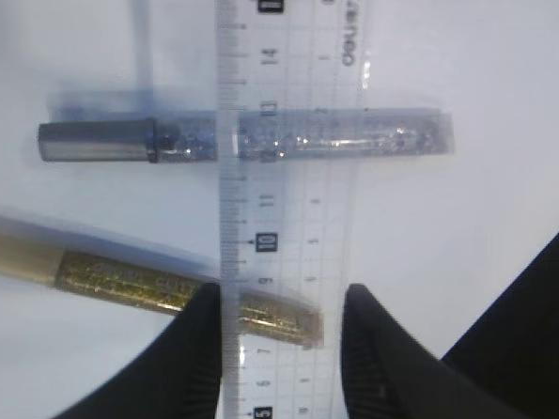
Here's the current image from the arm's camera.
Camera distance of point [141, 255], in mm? 161 mm.
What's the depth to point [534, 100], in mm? 163 mm.
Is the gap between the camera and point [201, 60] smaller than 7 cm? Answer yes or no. No.
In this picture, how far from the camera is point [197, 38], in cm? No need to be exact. 14 cm.
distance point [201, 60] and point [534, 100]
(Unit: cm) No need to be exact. 12 cm.
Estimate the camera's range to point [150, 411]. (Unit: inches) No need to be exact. 3 in.
